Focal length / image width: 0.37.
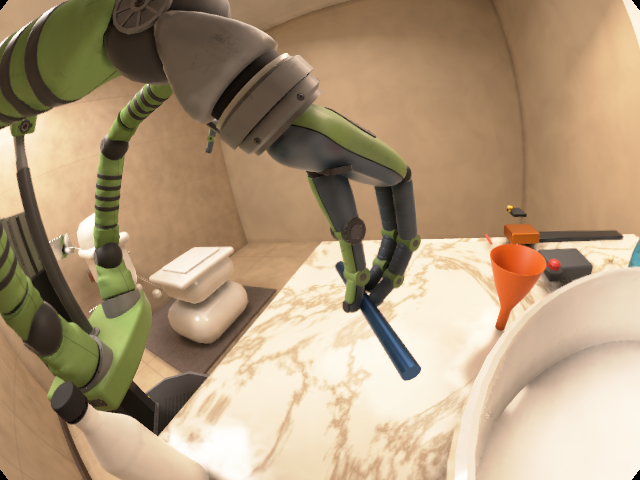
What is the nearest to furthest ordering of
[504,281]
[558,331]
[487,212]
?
[558,331] → [504,281] → [487,212]

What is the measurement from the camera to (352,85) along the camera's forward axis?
1979 mm

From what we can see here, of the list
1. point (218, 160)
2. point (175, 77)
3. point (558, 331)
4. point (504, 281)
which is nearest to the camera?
point (175, 77)

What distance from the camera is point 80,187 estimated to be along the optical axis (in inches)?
48.13

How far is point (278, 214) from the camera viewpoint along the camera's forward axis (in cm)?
294.0

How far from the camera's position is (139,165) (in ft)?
5.817

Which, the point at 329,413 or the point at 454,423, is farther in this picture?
the point at 329,413

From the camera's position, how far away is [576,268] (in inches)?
10.83

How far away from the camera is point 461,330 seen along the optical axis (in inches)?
12.07

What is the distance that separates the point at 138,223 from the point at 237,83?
241.8 cm

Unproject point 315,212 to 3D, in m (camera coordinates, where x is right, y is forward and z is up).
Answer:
(-0.052, 2.739, 0.319)

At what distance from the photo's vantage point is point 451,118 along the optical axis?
1.780 metres

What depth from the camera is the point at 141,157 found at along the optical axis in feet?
5.849

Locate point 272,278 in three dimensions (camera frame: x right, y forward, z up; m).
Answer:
(-0.465, 2.271, -0.377)

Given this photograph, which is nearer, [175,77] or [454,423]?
[175,77]

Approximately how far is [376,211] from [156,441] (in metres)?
2.508

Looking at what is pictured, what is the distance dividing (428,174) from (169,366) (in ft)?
9.061

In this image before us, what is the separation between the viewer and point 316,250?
0.691 meters

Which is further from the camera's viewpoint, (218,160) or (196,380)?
(218,160)

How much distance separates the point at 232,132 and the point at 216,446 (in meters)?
0.336

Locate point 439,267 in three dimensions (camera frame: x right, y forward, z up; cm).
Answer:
(26.5, 47.9, -6.1)

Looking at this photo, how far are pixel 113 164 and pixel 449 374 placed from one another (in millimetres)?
984

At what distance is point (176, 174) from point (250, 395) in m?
2.606
